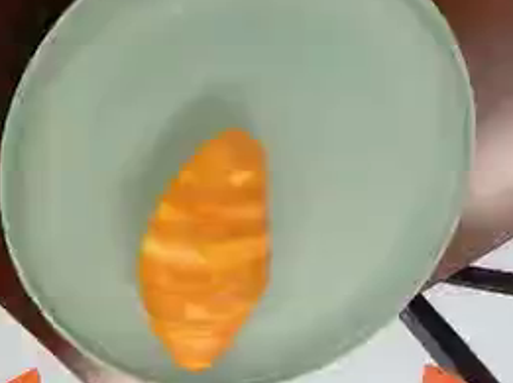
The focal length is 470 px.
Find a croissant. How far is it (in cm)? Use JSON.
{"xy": [207, 250], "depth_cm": 23.2}
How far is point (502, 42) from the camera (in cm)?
25.9
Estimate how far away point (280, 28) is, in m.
0.222
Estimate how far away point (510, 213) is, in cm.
31.8
